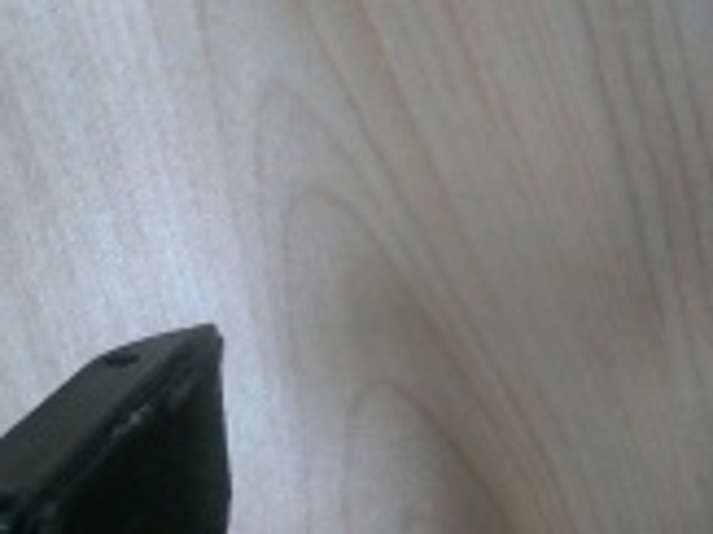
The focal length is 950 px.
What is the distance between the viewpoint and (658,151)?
0.453 feet

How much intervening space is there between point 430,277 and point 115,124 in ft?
0.17

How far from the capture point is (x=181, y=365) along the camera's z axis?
0.299ft

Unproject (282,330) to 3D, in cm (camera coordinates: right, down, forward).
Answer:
(-1.1, 1.0, 14.4)

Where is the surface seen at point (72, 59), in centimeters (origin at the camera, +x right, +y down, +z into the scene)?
(-4.0, -2.9, 14.6)

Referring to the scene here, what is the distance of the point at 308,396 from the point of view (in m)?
0.14

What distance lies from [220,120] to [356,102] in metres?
0.02

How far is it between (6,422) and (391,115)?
0.07 meters

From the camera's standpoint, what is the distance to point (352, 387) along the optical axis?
14.4 cm

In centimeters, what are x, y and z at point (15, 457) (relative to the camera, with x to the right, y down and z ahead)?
(-2.5, 1.4, 7.4)

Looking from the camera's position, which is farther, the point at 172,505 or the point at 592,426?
the point at 592,426

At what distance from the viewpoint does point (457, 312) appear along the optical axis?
142mm

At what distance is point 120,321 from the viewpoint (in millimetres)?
147

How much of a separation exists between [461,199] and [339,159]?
0.02 metres

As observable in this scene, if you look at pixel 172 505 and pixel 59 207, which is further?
pixel 59 207

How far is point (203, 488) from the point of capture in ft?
0.31

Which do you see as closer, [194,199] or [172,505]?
[172,505]

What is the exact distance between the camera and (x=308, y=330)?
5.67 inches

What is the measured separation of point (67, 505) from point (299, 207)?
79mm

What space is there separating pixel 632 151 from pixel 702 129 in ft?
0.04

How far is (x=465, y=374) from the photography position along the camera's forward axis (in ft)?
0.47
